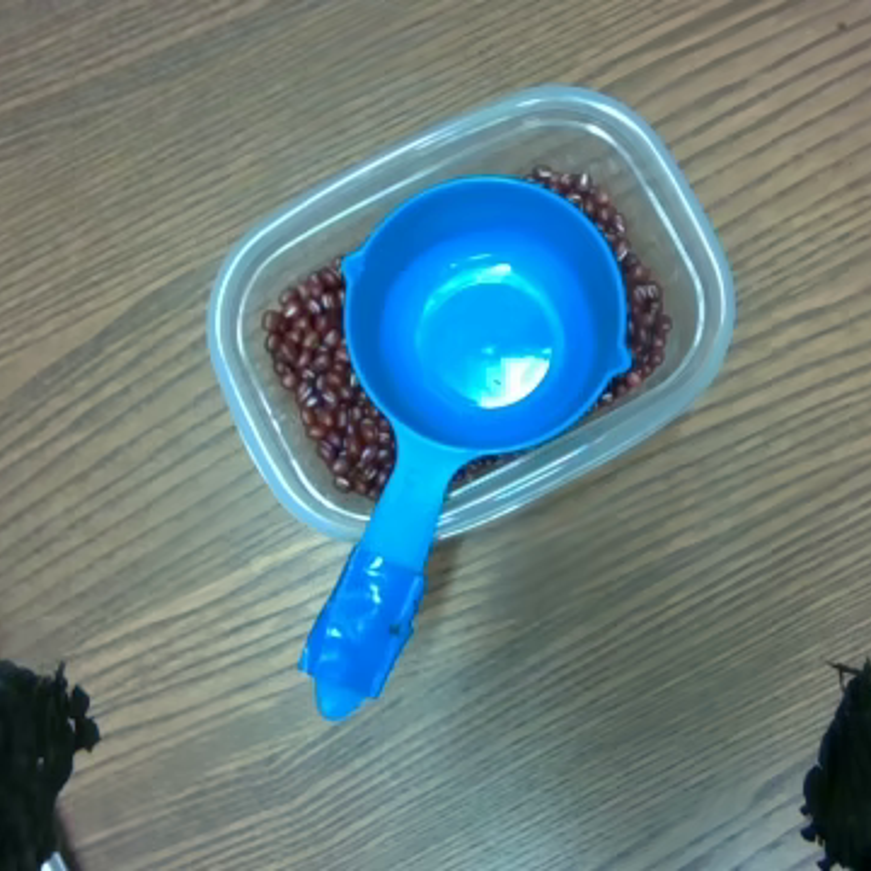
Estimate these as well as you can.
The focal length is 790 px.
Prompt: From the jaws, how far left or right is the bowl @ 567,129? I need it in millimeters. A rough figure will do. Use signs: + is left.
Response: -35

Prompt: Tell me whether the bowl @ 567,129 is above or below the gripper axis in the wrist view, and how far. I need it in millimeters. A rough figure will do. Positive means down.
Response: -55

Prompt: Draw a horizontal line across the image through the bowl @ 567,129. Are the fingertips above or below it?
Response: below

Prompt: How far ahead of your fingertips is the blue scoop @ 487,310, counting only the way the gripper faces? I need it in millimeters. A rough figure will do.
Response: 189

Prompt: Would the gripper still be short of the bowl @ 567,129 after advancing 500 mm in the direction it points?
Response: no

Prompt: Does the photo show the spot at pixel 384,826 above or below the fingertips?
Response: below

